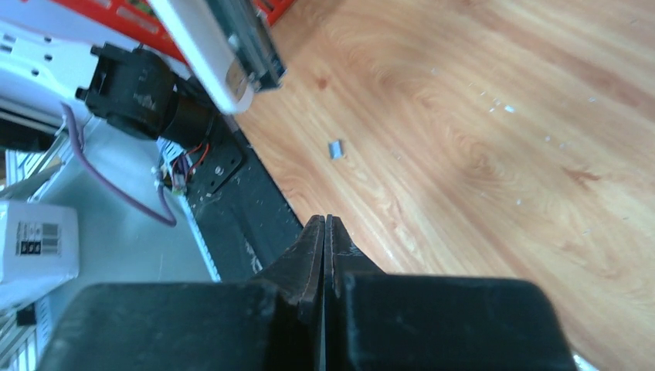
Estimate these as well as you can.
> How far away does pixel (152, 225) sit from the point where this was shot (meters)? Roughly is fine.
0.47 meters
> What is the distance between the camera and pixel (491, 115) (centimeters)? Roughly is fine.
28 centimeters
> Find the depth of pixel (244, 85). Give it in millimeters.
152 millimeters
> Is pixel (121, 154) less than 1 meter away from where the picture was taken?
yep
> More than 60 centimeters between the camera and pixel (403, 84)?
nope
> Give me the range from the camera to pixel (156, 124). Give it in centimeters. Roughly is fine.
36 centimeters
